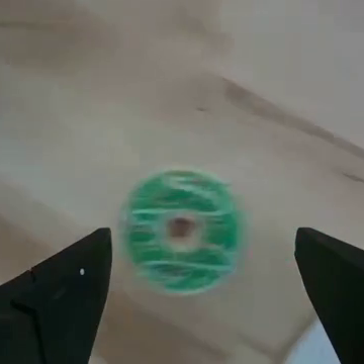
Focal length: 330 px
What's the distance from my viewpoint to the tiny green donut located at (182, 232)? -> 13 centimeters
